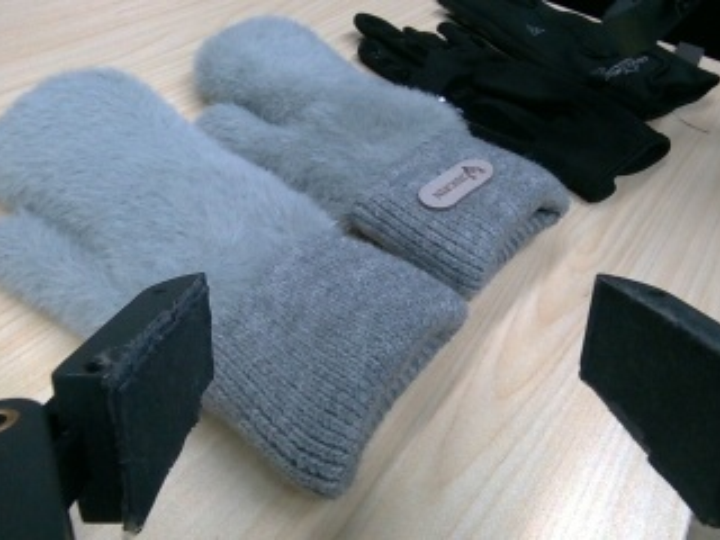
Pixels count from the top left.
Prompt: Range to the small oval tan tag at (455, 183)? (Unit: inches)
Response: 7.8in.

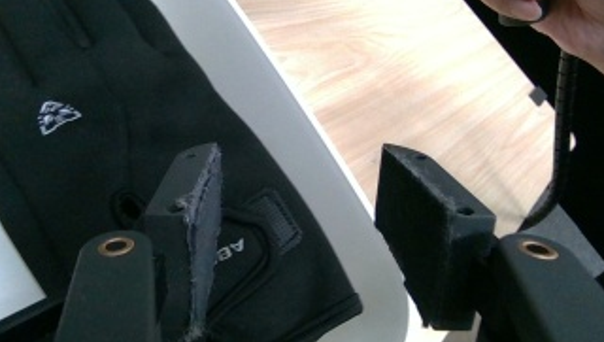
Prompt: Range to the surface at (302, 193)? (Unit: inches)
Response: 8.7in.

